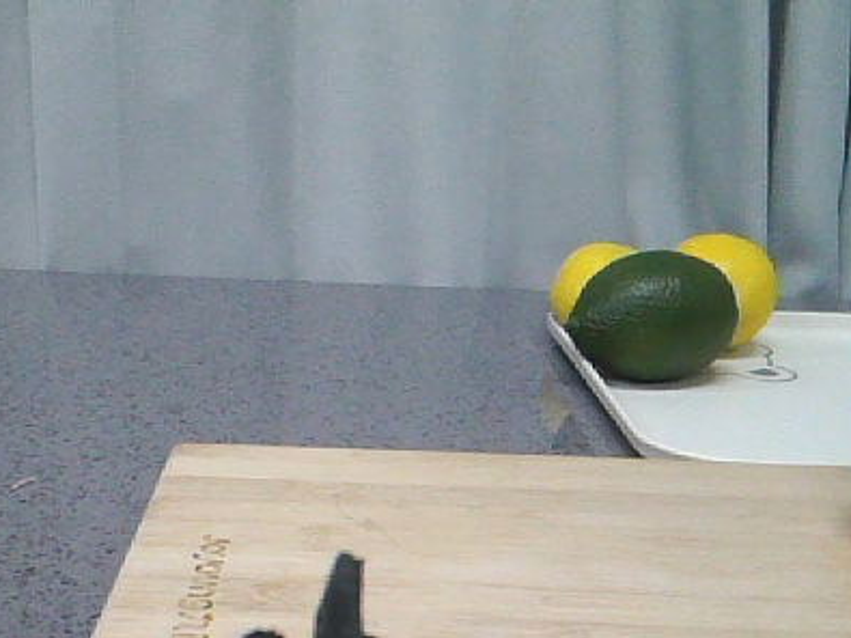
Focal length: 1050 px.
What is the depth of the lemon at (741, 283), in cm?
60.6
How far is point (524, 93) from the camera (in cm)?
72.1
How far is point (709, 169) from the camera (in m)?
0.735
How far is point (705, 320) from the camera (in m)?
0.521
